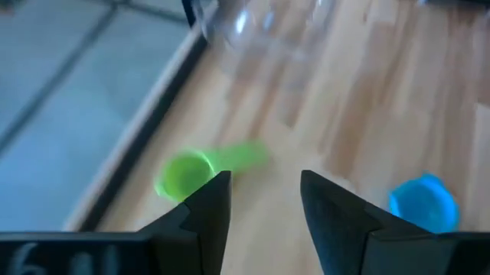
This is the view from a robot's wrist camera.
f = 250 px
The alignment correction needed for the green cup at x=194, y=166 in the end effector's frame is 3.1 inches left and 3.4 inches down.
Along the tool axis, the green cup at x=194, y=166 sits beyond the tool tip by 7.5 inches.
